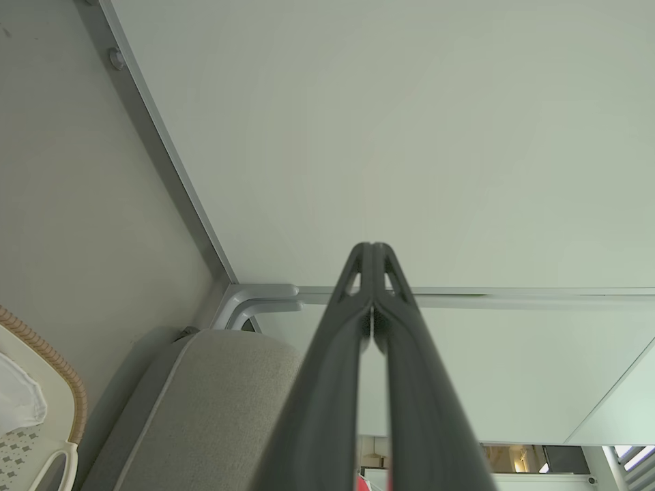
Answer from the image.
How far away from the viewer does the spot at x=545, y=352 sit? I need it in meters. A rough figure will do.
0.94m

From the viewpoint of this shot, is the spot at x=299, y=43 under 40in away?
Yes

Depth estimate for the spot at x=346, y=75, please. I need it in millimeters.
573mm

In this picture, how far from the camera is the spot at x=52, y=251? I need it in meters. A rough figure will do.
0.56m

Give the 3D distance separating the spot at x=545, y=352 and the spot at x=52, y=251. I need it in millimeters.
1216mm

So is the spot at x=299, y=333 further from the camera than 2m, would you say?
No

